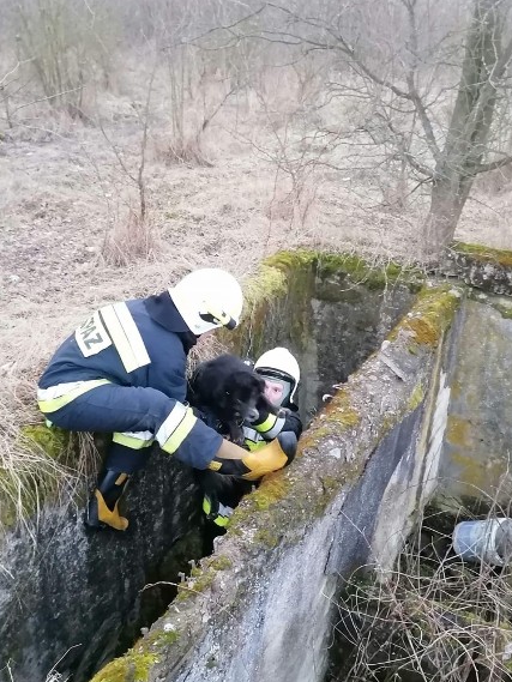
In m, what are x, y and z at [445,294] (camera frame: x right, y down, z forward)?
(1.46, -0.35, 5.38)

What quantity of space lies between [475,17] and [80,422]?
5.14 metres

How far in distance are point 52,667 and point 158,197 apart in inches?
224

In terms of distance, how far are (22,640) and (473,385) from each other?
4.02m

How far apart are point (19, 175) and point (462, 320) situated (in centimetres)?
540

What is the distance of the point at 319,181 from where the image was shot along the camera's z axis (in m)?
8.77

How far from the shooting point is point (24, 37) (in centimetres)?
1101

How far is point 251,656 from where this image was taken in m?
2.71

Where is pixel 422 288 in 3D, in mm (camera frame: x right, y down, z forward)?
(1331, -415, 5579)

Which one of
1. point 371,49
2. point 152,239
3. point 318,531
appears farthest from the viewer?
point 371,49

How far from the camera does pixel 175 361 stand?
10.9 ft

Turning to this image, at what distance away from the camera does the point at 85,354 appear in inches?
129

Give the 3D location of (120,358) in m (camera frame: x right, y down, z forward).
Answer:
(-0.65, 0.09, 3.27)

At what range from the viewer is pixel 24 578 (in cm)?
312

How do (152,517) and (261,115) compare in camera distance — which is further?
(261,115)

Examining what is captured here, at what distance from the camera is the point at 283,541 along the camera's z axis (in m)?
2.83

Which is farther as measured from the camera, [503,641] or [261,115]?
[261,115]

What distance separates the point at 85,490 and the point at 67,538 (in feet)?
0.84

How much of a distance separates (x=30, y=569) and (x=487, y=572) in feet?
8.20

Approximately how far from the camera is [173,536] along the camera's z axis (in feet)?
14.5

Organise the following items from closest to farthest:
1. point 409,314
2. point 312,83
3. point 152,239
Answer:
1. point 409,314
2. point 152,239
3. point 312,83

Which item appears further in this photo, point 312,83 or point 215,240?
point 312,83

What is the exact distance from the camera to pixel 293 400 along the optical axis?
4.68m
